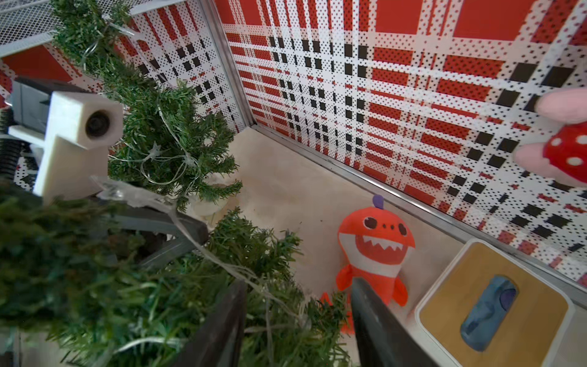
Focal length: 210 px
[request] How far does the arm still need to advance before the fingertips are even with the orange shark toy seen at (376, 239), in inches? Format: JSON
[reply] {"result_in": 7.9}
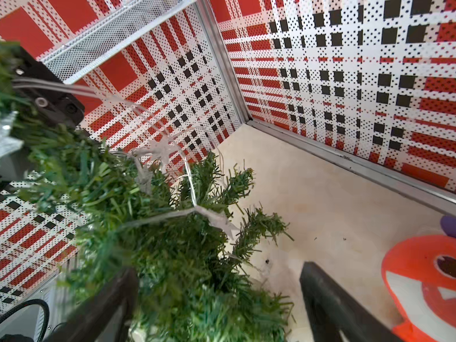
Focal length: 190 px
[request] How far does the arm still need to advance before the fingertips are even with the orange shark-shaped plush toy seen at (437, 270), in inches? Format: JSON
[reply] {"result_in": 3.4}
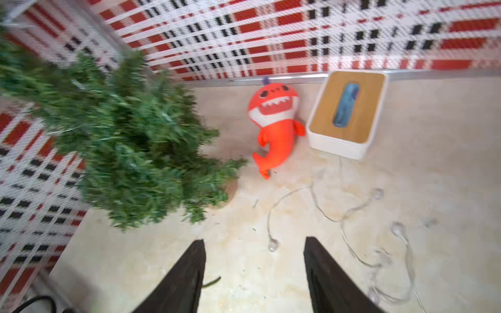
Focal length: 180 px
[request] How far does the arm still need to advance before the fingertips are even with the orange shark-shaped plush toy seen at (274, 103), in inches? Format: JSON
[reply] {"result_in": 13.8}
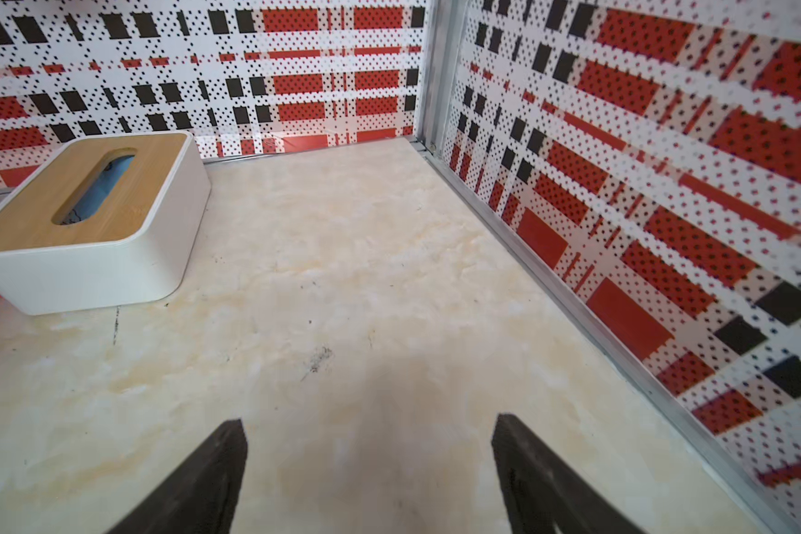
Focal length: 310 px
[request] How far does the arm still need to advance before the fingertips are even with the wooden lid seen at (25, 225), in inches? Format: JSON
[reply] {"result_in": 6.1}
